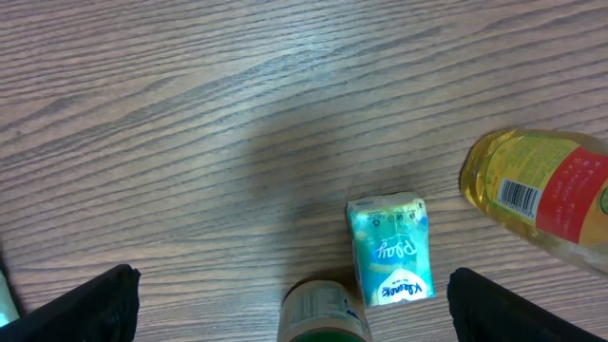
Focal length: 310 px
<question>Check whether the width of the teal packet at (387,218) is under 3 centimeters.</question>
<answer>no</answer>
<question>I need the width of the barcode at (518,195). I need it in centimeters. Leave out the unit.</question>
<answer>1.5</answer>
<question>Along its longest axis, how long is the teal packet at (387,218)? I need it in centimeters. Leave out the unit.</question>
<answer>7.6</answer>
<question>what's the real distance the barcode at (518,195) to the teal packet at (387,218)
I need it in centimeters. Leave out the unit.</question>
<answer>7.4</answer>
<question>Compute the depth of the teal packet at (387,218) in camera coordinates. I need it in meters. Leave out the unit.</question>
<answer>0.204</answer>
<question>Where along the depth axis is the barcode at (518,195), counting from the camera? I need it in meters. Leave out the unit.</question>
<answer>0.169</answer>
